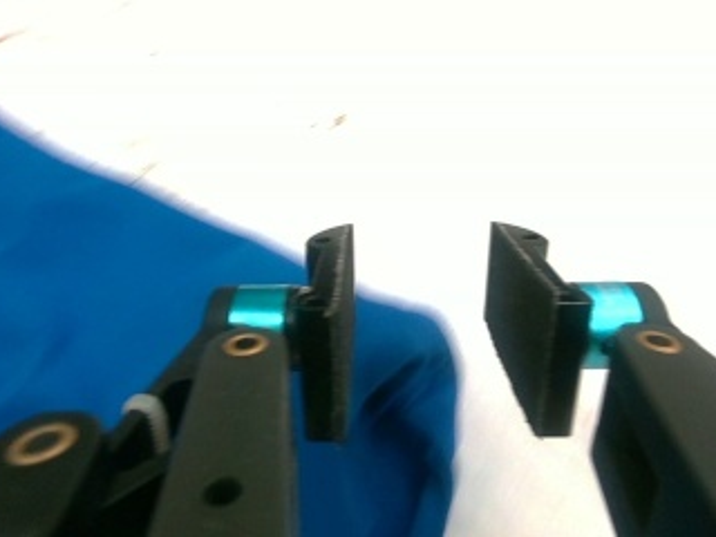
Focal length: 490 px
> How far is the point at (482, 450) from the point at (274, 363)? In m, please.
about 0.096 metres
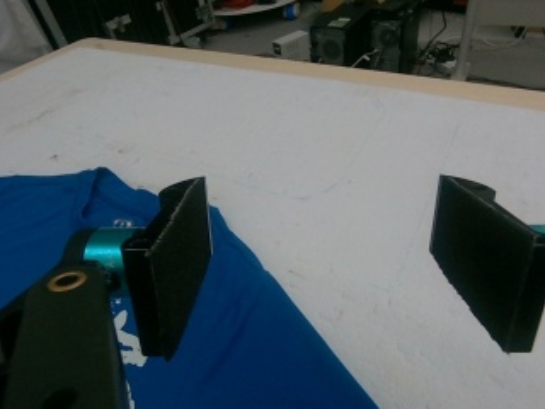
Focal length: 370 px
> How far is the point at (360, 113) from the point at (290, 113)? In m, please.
about 0.074 metres
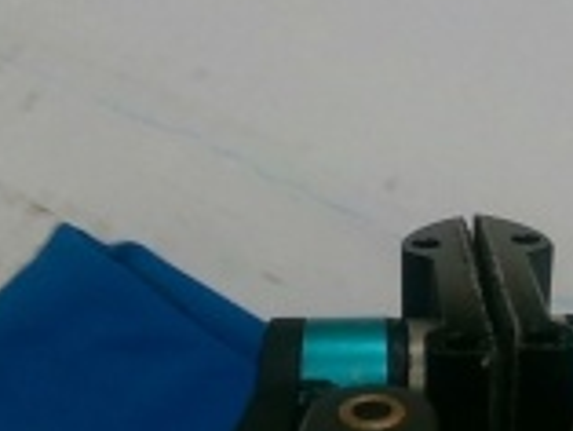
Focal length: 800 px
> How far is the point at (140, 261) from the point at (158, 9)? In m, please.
about 0.101 metres
